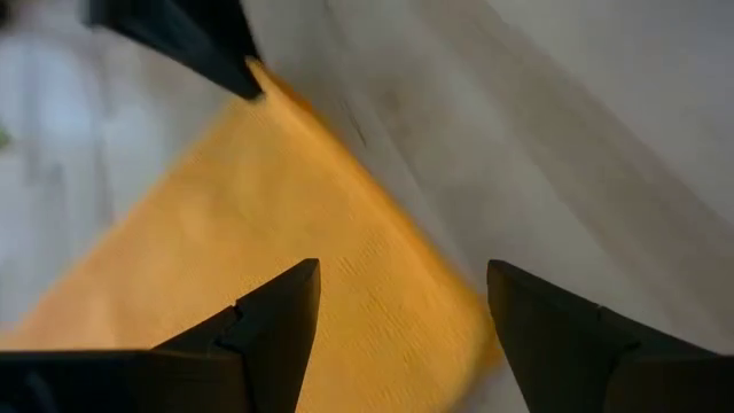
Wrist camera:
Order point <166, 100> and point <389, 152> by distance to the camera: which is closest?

point <389, 152>

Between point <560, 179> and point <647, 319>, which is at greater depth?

point <560, 179>

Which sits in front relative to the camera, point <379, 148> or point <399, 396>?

point <399, 396>

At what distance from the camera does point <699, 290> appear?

around 4.5 in

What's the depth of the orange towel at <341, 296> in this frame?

around 6.2 in

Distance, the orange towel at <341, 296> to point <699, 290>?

around 4.9 in

